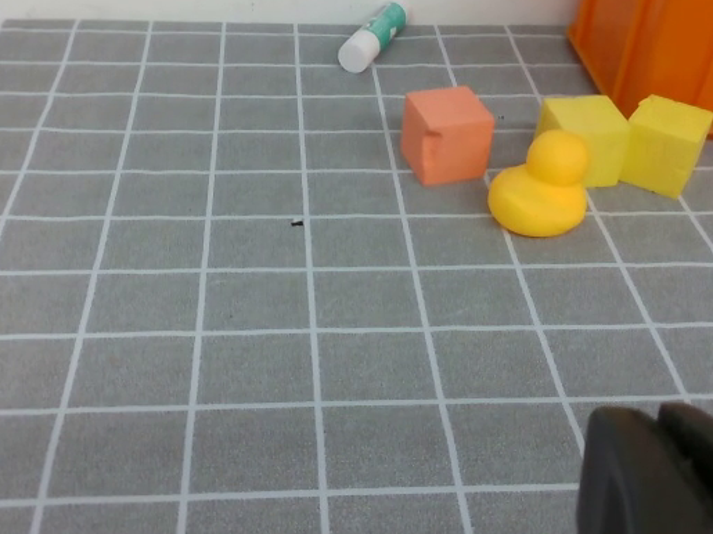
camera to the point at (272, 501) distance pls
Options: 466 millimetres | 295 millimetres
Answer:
295 millimetres
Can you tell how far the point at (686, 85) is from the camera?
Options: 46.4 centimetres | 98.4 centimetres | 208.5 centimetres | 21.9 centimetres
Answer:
46.4 centimetres
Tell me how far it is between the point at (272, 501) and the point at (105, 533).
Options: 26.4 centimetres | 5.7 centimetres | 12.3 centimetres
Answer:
5.7 centimetres
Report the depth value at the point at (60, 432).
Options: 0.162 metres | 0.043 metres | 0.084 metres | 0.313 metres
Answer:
0.313 metres
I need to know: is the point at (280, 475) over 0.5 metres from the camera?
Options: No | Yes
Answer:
No
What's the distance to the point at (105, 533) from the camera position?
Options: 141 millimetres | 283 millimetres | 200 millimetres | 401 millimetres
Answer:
283 millimetres
